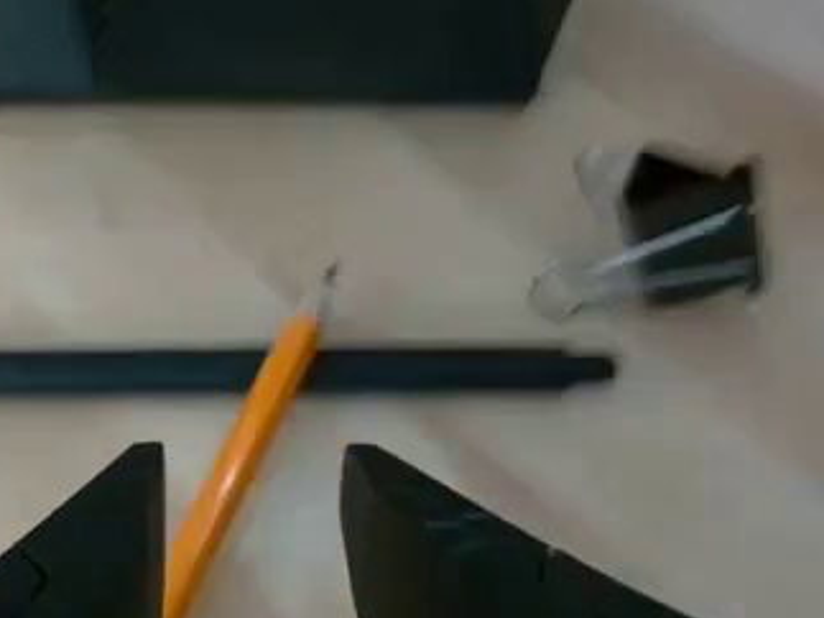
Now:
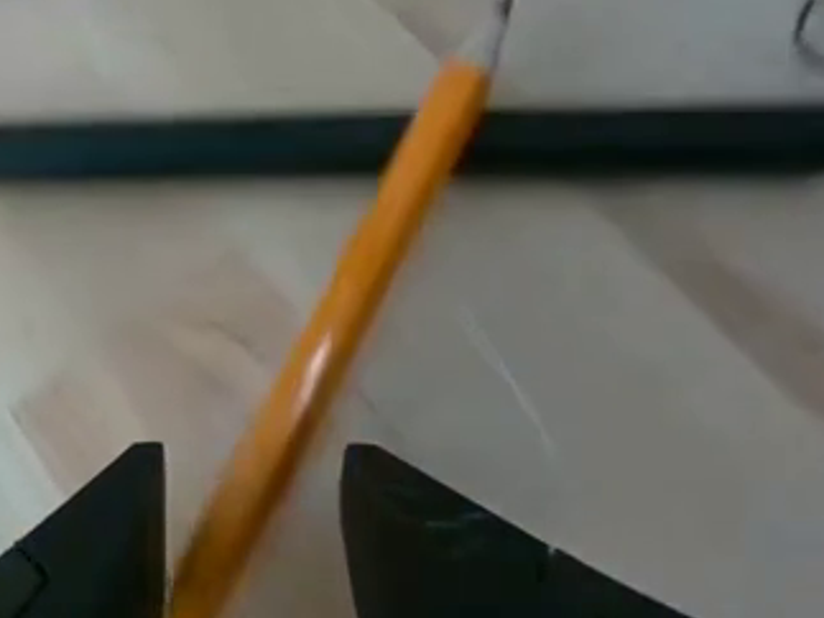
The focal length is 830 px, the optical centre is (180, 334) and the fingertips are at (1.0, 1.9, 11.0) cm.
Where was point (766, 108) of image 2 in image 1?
[512, 349]
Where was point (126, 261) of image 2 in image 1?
[53, 460]
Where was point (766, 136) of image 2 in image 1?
[510, 372]
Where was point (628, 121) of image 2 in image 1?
[418, 358]
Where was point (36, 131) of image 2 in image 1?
out of view
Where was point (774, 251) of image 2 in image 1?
[533, 450]
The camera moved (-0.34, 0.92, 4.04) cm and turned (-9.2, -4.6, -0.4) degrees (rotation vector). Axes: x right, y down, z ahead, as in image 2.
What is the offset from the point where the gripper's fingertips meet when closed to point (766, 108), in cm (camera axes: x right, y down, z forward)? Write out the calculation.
Match in image 1: (512, 349)
Lens distortion: small
Corrected for the turn = (512, 349) rotated by (9.2, 4.6, 0.4) degrees = (596, 216)
Parallax in x = 596 − 766 = -170 px
Pixels from centre = 596 − 180 = 416 px
Depth = (focal length × move right − pixels from centre × move ahead) / parallax = (830 × (-0.34) − 416 × 4.04) / (-170) = (-282.2 − 1680.64) / (-170) = -1962.84 / (-170) = 11.5 cm
Right of the camera = (x − centre x) × depth / focal length = (766 − 180) × 11.5 / 830 = 8.1 cm
Down from the camera = (y − centre y) × depth / focal length = (108 − 334) × 11.5 / 830 = -3.1 cm
From the fingertips = (right, down, depth) − fingertips = (8.1, -3.1, 11.5) − (1.0, 1.9, 11.0) = (7.1, -5.0, 0.5) cm
Is that point where the fingertips would close? no
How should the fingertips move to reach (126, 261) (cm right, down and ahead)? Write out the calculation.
Match in image 1: (53, 460)
Lens distortion: small
Corrected for the turn = (53, 460) rotated by (9.2, 4.6, 0.4) degrees = (121, 325)
Parallax in y = 325 − 261 = 64 px
Pixels from centre = 325 − 334 = -9 px
Depth = (focal length × move down − pixels from centre × move ahead) / parallax = (830 × 0.92 − (-9) × 4.04) / 64 = (763.6 − (-36.36)) / 64 = 799.96 / 64 = 12.5 cm
Right of the camera = (x − centre x) × depth / focal length = (126 − 180) × 12.5 / 830 = -0.8 cm
Down from the camera = (y − centre y) × depth / focal length = (261 − 334) × 12.5 / 830 = -1.1 cm
From the fingertips = (right, down, depth) − fingertips = (-0.8, -1.1, 12.5) − (1.0, 1.9, 11.0) = (-1.8, -3.0, 1.5) cm
Is that point where the fingertips would close? no
